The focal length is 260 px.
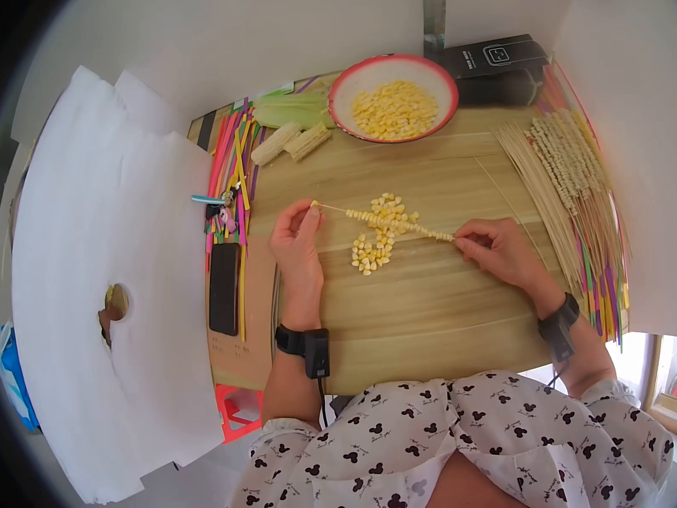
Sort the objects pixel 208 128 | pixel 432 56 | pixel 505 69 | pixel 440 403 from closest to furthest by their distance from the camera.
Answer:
1. pixel 440 403
2. pixel 505 69
3. pixel 432 56
4. pixel 208 128

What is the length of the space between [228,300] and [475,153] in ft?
1.584

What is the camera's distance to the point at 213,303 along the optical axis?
0.433m

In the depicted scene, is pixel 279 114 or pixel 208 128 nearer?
pixel 279 114

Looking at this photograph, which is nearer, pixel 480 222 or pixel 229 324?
pixel 480 222

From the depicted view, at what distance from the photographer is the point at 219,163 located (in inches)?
18.35

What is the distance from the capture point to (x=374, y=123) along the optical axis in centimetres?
39.4

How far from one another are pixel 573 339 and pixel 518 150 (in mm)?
312

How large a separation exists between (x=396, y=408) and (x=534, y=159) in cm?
42.8

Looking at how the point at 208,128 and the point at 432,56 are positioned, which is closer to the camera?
the point at 432,56

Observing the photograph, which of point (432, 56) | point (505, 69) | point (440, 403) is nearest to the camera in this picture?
point (440, 403)

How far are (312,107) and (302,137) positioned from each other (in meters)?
0.081

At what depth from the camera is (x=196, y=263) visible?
0.430 meters

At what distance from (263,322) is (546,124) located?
0.599m

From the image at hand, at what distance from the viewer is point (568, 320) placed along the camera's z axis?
0.754ft

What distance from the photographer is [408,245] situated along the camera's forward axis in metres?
0.367

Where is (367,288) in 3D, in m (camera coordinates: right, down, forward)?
(0.041, 0.051, 0.374)

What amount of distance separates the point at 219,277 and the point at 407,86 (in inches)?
19.14

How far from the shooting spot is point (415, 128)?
0.371 meters

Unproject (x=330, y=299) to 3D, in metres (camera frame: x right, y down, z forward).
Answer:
(-0.013, 0.068, 0.390)

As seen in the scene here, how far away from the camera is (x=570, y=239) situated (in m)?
0.290

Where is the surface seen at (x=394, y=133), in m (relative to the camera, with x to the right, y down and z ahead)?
(0.086, -0.196, 0.382)

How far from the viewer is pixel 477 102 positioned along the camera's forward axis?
0.358 m
